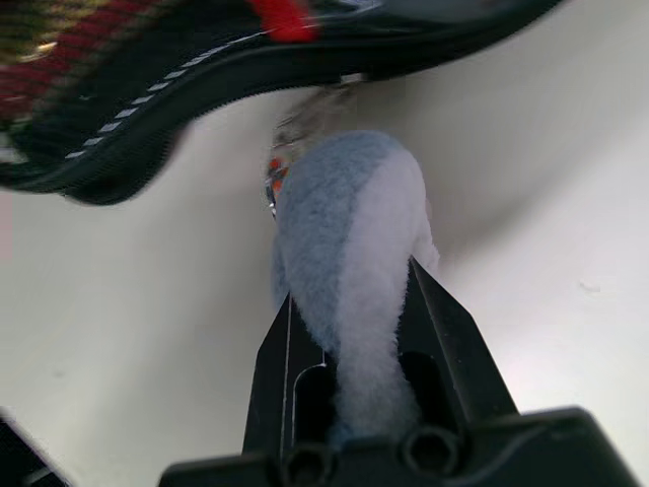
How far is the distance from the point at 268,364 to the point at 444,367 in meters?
0.026

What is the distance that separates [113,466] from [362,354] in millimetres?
147

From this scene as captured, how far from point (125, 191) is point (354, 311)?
12.1 cm

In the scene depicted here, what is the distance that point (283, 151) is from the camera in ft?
0.469

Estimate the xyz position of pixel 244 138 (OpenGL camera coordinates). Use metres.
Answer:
(-0.027, 0.038, -0.146)

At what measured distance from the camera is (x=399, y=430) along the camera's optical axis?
57 mm

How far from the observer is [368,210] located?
0.221 ft

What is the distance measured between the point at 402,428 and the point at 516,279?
102 mm

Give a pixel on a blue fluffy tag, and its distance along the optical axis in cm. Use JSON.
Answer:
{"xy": [351, 245], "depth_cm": 6.5}

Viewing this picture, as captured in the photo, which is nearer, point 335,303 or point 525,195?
point 335,303

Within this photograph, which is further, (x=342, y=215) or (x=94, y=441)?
(x=94, y=441)

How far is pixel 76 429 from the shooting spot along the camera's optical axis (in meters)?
0.154

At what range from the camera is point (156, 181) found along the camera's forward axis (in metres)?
0.150

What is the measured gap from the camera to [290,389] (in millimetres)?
58

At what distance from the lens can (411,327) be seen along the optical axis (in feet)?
0.203

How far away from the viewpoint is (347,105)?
13.8 cm

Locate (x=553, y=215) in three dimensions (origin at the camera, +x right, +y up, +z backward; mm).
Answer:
(84, 10, -143)
